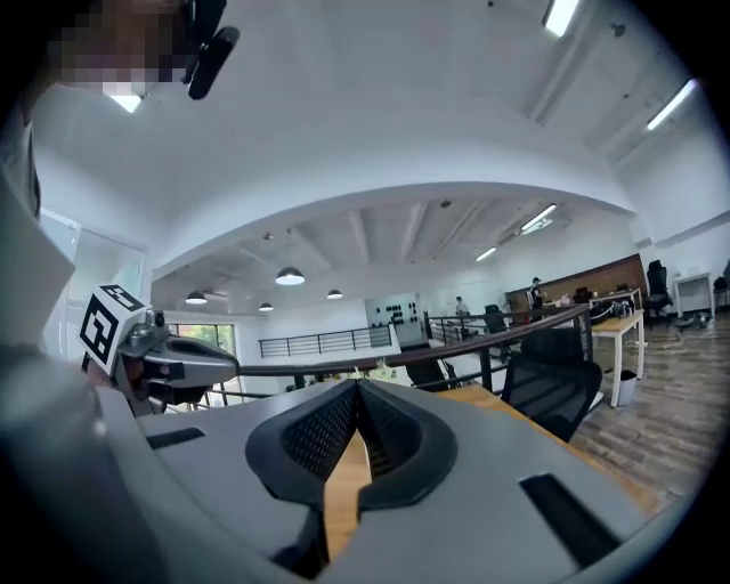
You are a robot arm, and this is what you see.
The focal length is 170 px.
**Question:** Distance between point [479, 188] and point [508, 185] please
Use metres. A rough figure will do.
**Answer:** It's about 0.3 m.

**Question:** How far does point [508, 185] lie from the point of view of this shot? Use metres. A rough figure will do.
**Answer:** 1.1 m or so.

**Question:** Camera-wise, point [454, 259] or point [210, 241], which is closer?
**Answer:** Point [210, 241], by the look of it.

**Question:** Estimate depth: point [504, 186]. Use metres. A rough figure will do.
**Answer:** 1.1 m or so.

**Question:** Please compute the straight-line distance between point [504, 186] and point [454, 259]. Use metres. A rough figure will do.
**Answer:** My estimate is 5.9 m.

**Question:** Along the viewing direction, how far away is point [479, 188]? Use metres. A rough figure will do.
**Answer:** Its depth is about 1.2 m.

